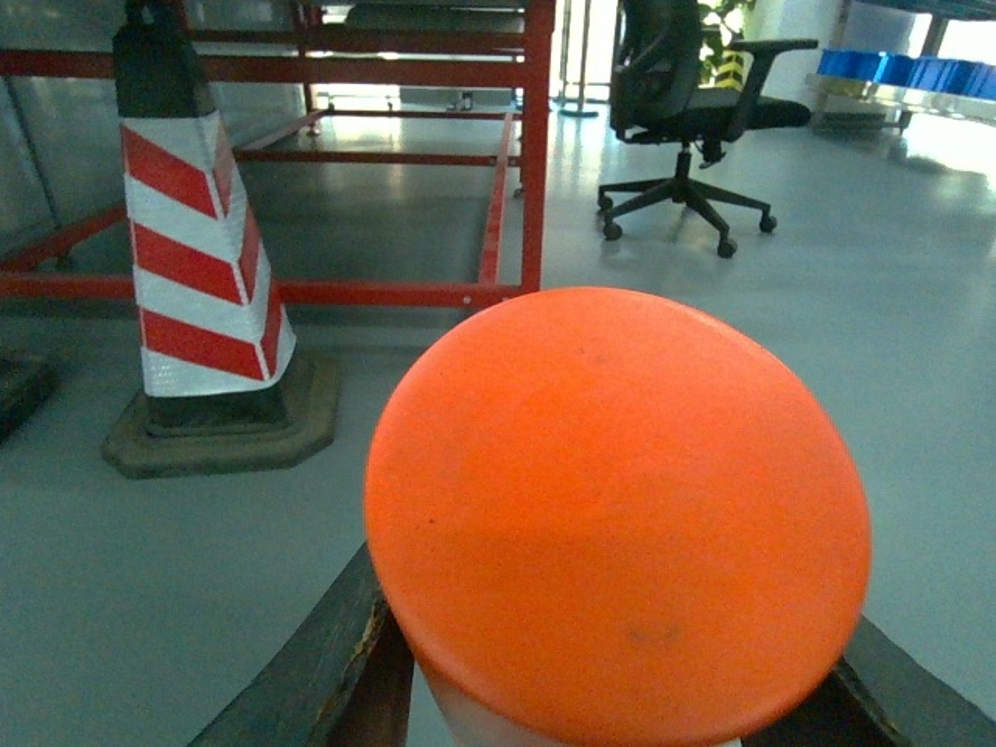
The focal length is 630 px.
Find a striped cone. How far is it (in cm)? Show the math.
Pixel: (212, 318)
Edges: (191, 43), (224, 433)
Span in pixels = sqrt((224 - 191)^2 + (433 - 43)^2) = 391 px
True span: about 59.2 cm
Distance from the camera = focal length * true span / span in pixels = 630 * 59.2 / 391 = 95.4 cm
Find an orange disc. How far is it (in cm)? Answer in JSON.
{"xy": [620, 545], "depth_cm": 6.0}
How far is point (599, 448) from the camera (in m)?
0.061
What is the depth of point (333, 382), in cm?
120.6
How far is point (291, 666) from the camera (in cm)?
6.5
